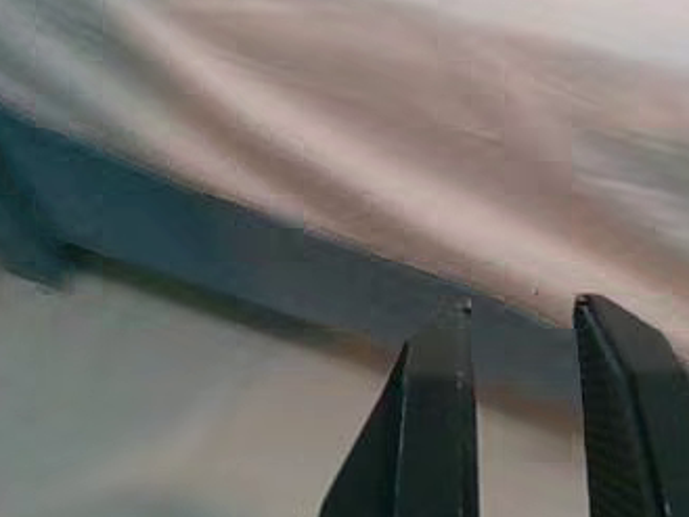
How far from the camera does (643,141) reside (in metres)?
0.310

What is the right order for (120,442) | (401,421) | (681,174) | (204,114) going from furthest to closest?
(120,442)
(204,114)
(681,174)
(401,421)

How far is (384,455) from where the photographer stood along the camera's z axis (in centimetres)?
8.1

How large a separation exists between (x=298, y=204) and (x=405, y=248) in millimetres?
56

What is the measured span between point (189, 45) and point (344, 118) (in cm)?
7.8

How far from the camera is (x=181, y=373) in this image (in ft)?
2.730

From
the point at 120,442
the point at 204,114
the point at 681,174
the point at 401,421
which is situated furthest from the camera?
the point at 120,442

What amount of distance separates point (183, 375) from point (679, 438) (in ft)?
2.563

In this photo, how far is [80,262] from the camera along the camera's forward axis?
35.38 inches

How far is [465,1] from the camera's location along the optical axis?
360 mm

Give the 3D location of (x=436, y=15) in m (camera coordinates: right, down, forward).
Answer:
(0.040, -0.104, 0.357)

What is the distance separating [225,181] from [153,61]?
2.55 inches

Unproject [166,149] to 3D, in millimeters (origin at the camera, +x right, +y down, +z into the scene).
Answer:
(-85, -53, 424)

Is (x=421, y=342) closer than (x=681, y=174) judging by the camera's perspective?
Yes

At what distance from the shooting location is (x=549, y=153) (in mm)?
325

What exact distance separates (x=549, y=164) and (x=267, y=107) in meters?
0.129

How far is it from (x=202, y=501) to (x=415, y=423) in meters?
0.739

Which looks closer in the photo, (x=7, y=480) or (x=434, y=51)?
(x=434, y=51)

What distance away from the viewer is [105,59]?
0.407m

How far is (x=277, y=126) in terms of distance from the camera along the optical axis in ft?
1.252

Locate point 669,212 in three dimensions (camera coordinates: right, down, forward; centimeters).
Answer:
(12.4, -1.8, 31.4)

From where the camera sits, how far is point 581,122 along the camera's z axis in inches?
12.55

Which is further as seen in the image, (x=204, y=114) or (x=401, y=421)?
(x=204, y=114)
